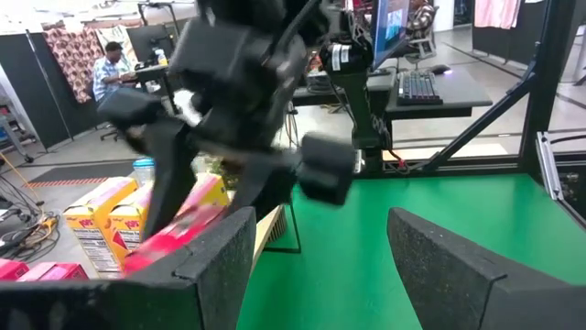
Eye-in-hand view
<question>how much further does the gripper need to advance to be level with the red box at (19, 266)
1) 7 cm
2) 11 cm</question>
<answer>2</answer>
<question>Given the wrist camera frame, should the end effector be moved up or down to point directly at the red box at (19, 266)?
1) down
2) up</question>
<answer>1</answer>
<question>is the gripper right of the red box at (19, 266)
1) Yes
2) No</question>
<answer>1</answer>
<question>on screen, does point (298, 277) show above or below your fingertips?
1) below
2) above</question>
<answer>1</answer>
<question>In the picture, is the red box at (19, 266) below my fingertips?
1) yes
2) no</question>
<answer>1</answer>
